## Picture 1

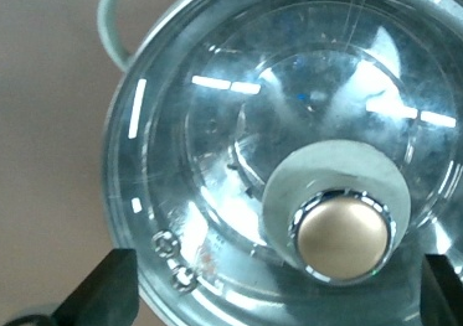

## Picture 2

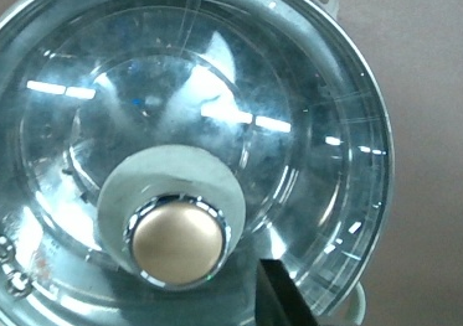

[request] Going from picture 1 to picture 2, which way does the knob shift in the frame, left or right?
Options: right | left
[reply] left
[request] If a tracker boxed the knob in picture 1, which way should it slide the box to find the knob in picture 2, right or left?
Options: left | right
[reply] left
